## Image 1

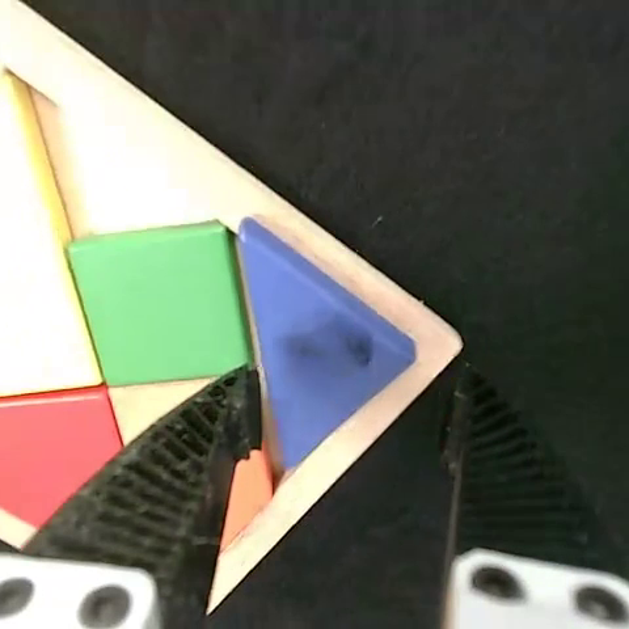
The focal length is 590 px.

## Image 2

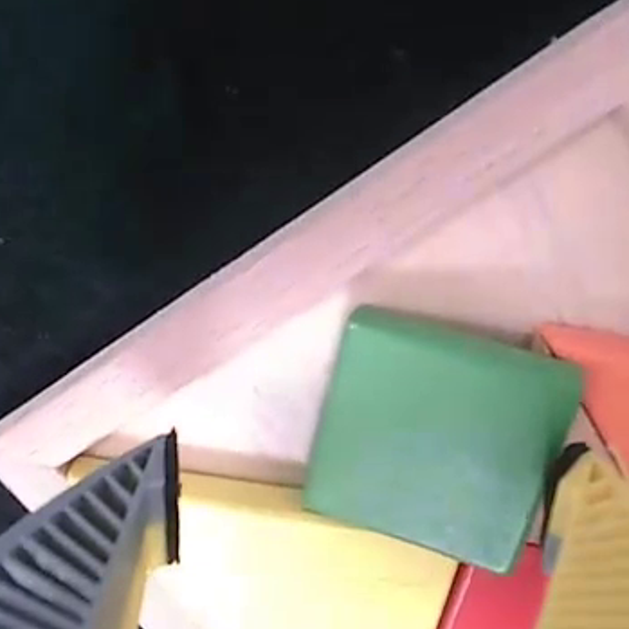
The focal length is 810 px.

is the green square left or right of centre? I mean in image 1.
left
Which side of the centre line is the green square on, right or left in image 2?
right
